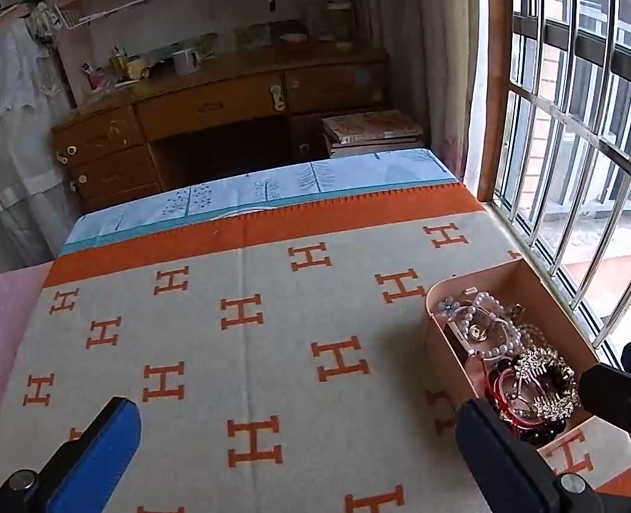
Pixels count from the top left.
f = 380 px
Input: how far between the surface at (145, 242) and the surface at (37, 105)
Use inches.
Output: 44.1 inches
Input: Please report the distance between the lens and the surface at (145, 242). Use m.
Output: 0.518 metres
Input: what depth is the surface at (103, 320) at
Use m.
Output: 0.405 metres
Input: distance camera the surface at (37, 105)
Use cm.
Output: 105.7 centimetres
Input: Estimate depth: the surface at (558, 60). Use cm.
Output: 68.6 centimetres
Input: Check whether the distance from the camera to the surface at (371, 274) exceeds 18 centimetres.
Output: Yes
